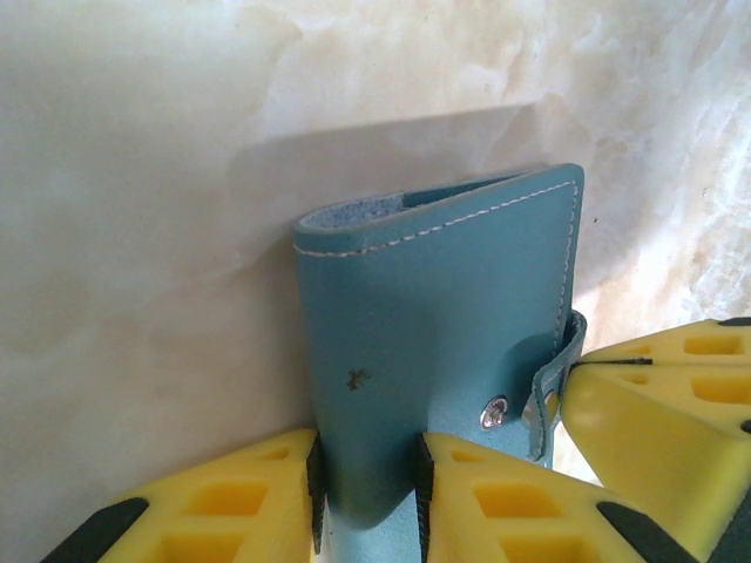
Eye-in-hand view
I need to point straight at the narrow teal strap. How much left/right, how much up/down?
Answer: Go 4.0 cm right and 0.9 cm up.
Tell me the along-axis distance from the gripper's tips to the narrow teal strap.
Answer: 1.4 cm more.
